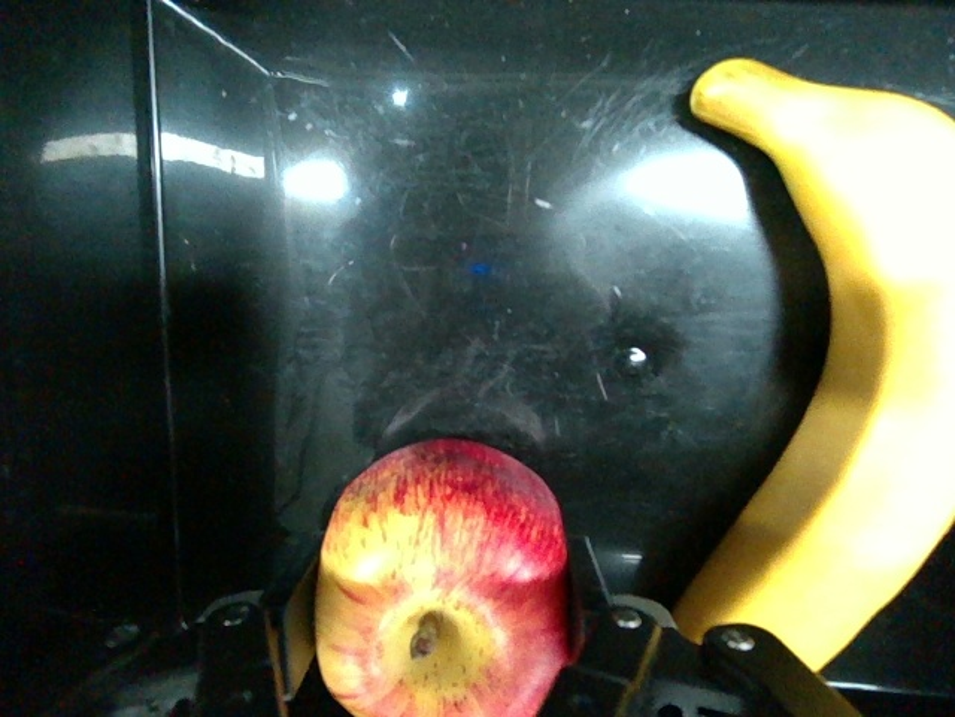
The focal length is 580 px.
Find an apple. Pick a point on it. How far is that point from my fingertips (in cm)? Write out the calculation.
Where the fingertips would meet: pixel (445, 583), depth ≈ 16.4 cm
Apple: pixel (442, 593), depth ≈ 12.6 cm
Forward = object depth − fingertip depth = 12.6 − 16.4 = -3.8 cm
Right of the fingertips ≈ 0.2 cm
Down from the fingertips ≈ -1.2 cm
Total distance = √(forward² + right² + down²) = √((-3.8)² + 0.2² + (-1.2)²) = 4.0 cm
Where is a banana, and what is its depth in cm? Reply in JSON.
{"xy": [854, 507], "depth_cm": 14.7}
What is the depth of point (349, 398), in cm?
18.5
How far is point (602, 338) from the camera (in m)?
0.177
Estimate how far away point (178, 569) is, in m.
0.199
